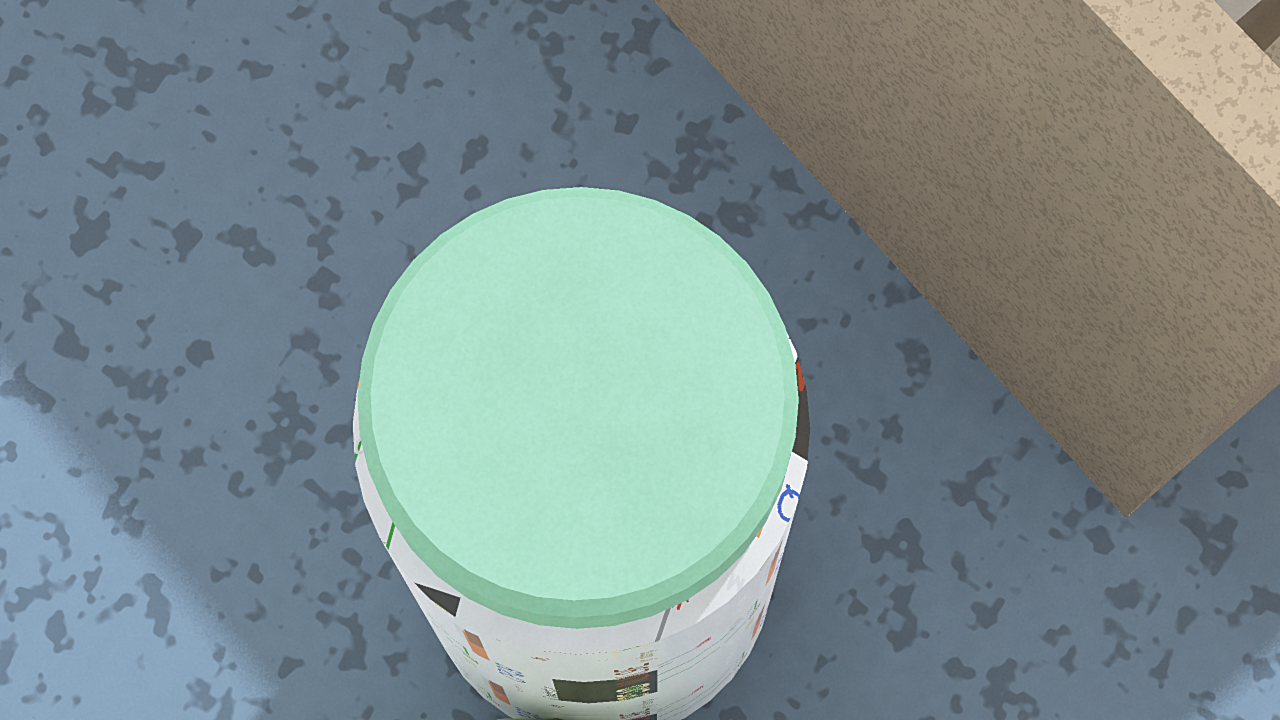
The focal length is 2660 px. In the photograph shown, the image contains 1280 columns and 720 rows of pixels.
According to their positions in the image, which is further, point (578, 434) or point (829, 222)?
point (829, 222)

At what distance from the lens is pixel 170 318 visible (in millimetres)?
519

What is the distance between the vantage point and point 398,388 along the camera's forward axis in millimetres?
362

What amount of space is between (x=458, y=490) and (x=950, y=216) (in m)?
0.142

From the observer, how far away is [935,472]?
511 millimetres

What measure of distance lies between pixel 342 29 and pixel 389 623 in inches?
4.74

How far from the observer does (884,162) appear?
479mm

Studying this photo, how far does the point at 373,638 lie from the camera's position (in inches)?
19.84

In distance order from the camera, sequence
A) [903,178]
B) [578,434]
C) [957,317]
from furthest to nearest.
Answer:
[957,317] → [903,178] → [578,434]

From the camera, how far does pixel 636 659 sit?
38.7 cm

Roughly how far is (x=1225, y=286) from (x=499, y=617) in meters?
0.114

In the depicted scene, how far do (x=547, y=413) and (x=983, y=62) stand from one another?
92 mm

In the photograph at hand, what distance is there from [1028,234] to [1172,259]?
0.050 m

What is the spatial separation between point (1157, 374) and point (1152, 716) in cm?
9.3

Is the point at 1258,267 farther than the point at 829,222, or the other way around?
the point at 829,222

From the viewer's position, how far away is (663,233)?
1.202 ft

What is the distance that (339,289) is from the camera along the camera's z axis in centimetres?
52.0

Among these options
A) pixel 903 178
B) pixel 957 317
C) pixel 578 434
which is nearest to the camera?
pixel 578 434

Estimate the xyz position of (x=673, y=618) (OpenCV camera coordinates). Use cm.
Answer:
(0.5, 3.6, 37.2)

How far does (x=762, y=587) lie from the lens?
1.335 feet

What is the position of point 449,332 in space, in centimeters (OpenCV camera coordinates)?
(-2.6, -0.4, 36.3)

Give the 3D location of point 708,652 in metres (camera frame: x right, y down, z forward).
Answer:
(0.011, 0.046, 0.418)
